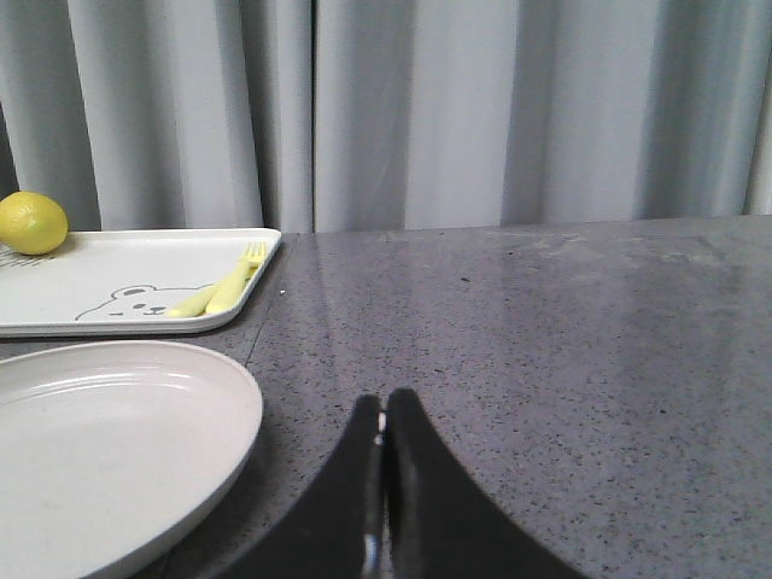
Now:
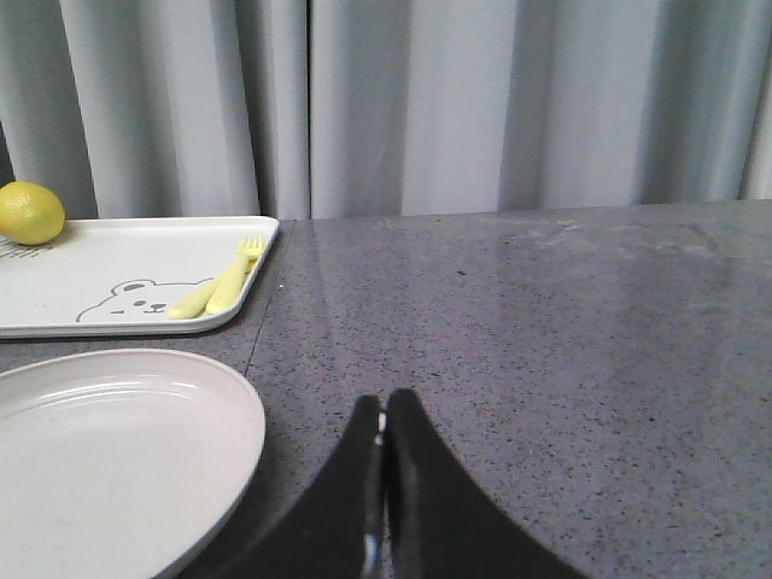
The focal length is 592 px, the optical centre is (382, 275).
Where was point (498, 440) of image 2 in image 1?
[504, 431]
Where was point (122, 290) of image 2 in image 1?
[122, 294]
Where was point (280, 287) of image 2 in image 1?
[281, 293]
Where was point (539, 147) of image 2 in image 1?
[542, 162]
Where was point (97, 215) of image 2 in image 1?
[99, 226]
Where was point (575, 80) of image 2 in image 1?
[577, 95]
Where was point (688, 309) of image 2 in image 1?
[696, 311]
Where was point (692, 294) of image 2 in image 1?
[701, 298]
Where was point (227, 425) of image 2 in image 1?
[223, 413]
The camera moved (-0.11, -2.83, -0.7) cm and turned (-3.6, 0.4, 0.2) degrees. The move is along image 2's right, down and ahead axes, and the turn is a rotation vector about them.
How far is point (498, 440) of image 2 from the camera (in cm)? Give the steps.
In image 1: (504, 431)
Lens distortion: small
Without the rotation = (504, 431) rotated by (3.6, -0.4, -0.2) degrees = (498, 391)
Disparity in y = 391 - 440 = -49 px
Pixels from centre = 391 - 275 = 116 px
Depth = (focal length · move down - pixels from centre · move ahead) / disparity = (592 · (-2.83) - 116 · (-0.7)) / (-49) = (-1675.36 - (-81.2)) / (-49) = -1594.16 / (-49) = 32.5 cm
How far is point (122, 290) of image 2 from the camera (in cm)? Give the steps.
In image 1: (122, 294)
Lens distortion: small
Without the rotation = (122, 294) rotated by (3.6, -0.4, -0.2) degrees = (117, 258)
Disparity in y = 258 - 290 = -32 px
Pixels from centre = 258 - 275 = -17 px
Depth = (focal length · move down - pixels from centre · move ahead) / disparity = (592 · (-2.83) - (-17) · (-0.7)) / (-32) = (-1675.36 - 11.9) / (-32) = -1687.26 / (-32) = 52.7 cm
